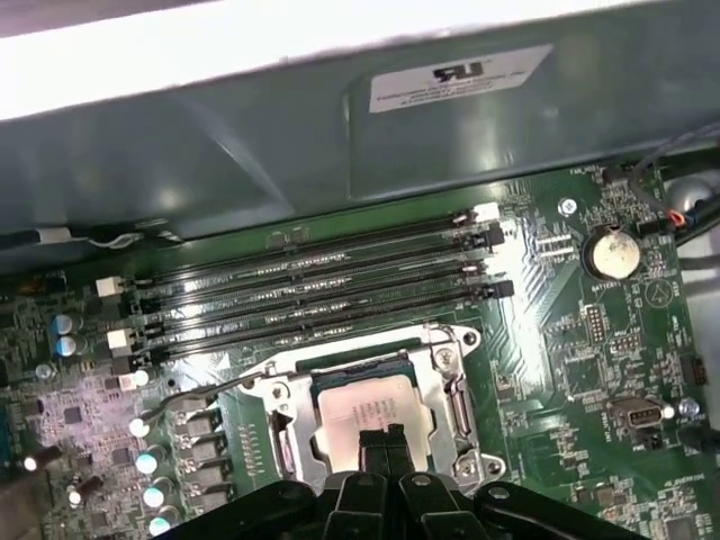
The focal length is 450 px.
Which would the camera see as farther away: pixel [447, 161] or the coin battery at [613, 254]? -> The coin battery at [613, 254].
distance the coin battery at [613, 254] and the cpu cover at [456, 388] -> 8.6 cm.
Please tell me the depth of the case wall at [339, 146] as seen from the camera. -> 10.5 cm.
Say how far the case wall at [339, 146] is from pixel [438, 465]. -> 13.6 cm.
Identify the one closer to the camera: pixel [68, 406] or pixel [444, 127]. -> Pixel [444, 127].
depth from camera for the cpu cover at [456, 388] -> 18.2 cm.
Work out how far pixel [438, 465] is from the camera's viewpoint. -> 18.1 cm.
